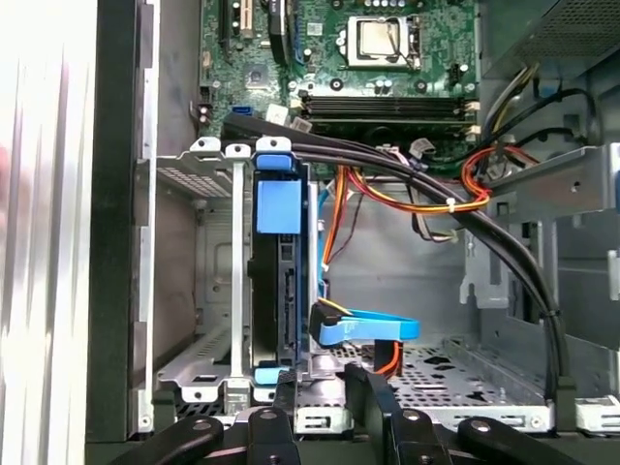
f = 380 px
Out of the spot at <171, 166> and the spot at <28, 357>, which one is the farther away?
The spot at <28, 357>.

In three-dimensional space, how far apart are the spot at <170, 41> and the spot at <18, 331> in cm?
28.8 cm.

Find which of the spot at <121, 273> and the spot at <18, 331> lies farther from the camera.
The spot at <18, 331>.

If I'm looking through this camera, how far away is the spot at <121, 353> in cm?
17.0 cm.

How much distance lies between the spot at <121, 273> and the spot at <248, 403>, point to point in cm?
8.5 cm.

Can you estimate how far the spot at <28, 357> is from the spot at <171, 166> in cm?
26.6 cm.

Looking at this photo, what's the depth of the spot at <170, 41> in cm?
25.7 cm.

